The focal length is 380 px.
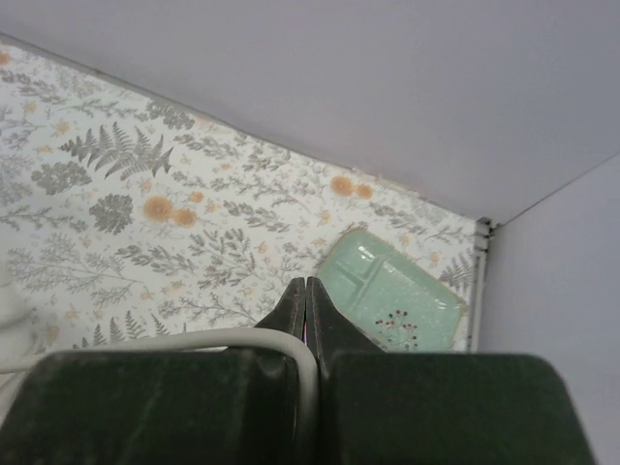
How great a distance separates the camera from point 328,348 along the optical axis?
8.0 centimetres

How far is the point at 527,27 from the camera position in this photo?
402mm

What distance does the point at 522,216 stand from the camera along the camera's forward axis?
64.7 cm

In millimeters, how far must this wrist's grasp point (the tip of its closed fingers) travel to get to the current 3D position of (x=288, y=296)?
29

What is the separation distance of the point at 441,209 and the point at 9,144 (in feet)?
2.23

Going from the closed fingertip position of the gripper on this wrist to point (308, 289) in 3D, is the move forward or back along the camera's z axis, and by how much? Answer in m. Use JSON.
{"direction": "back", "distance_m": 0.020}

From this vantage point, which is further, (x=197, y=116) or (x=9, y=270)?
(x=197, y=116)

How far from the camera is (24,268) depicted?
0.48 meters

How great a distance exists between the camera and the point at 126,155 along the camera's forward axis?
0.57 m

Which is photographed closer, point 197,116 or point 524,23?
point 524,23

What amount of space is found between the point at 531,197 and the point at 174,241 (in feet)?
1.84

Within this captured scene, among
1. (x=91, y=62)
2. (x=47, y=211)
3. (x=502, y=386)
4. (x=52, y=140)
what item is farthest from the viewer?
(x=91, y=62)

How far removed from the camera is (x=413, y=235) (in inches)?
25.07

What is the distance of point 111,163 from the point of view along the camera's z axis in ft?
1.84

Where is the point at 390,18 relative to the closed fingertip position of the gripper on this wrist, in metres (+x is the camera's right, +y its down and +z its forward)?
(0.094, -0.270, 0.286)

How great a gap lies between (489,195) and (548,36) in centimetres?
28.0

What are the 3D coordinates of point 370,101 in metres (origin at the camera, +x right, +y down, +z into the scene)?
(0.086, -0.193, 0.542)

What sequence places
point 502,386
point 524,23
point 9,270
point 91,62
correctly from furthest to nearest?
1. point 91,62
2. point 9,270
3. point 524,23
4. point 502,386

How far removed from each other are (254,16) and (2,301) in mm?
429

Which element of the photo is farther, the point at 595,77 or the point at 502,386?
the point at 595,77

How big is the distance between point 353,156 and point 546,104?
288 mm

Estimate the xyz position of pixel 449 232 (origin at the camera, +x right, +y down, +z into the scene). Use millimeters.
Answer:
(242, -7, 658)

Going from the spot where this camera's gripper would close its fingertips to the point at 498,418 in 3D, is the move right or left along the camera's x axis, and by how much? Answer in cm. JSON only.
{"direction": "right", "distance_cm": 1.6}

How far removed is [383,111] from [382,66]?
7.4 centimetres

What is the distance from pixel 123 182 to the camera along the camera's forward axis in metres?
0.55

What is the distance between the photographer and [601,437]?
388 mm

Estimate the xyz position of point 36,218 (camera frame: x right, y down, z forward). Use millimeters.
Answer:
(-367, -24, 504)
